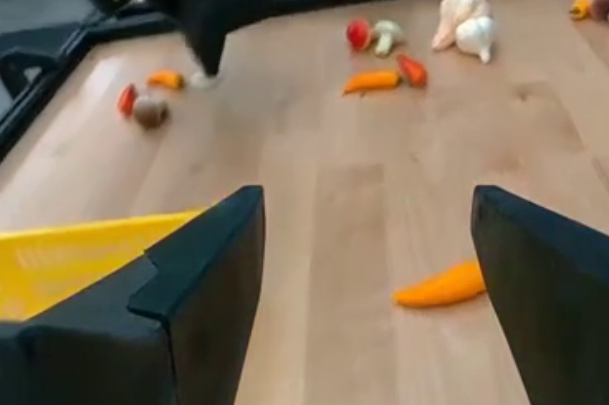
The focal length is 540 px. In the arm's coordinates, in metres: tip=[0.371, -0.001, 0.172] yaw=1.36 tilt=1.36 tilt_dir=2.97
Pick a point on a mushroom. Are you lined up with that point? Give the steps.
Mushroom: at (386, 28)
Where the gripper would land if lowered vertically: below the picture
Error right in the picture ≈ 0.027 m
Error up in the picture ≈ 0.404 m
Picture right, in the arm's axes = (cos(yaw), sin(yaw)) = (cos(1.36), sin(1.36)) = (0.209, 0.978)
Picture up, in the arm's axes = (-sin(yaw), cos(yaw)) = (-0.978, 0.209)
Move = error right × picture right + error up × picture up = 0.027 × (0.209, 0.978) + 0.404 × (-0.978, 0.209) = (-0.389, 0.111) m
Goal = tip + move = (0.371, -0.001) + (-0.389, 0.111) = (-0.018, 0.110) m
Length of the move = √((-0.389)² + 0.111²) = 0.405 m
Lined up (within 0.02 m)? 0.405 ≥ 0.02, so no
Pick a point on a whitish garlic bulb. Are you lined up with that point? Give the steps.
Whitish garlic bulb: at (477, 32)
Where the gripper would land if lowered vertically: below the picture
Error right in the picture ≈ 0.102 m
Error up in the picture ≈ 0.357 m
Picture right, in the arm's axes = (cos(yaw), sin(yaw)) = (cos(1.36), sin(1.36)) = (0.209, 0.978)
Picture up, in the arm's axes = (-sin(yaw), cos(yaw)) = (-0.978, 0.209)
Move = error right × picture right + error up × picture up = 0.102 × (0.209, 0.978) + 0.357 × (-0.978, 0.209) = (-0.328, 0.174) m
Goal = tip + move = (0.371, -0.001) + (-0.328, 0.174) = (0.043, 0.173) m
Length of the move = √((-0.328)² + 0.174²) = 0.371 m
Lined up (within 0.02 m)? 0.371 ≥ 0.02, so no
